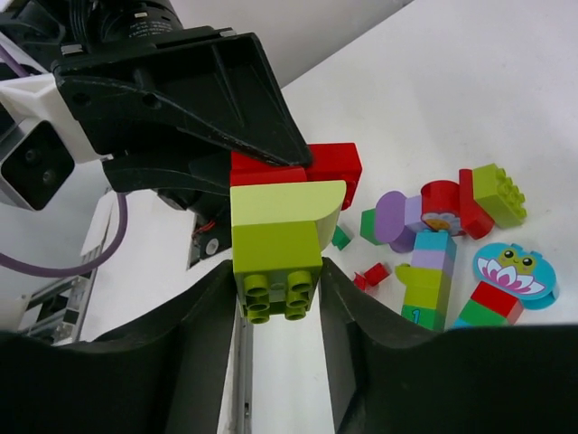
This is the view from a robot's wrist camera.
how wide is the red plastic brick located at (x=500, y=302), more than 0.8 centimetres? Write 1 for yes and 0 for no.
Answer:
1
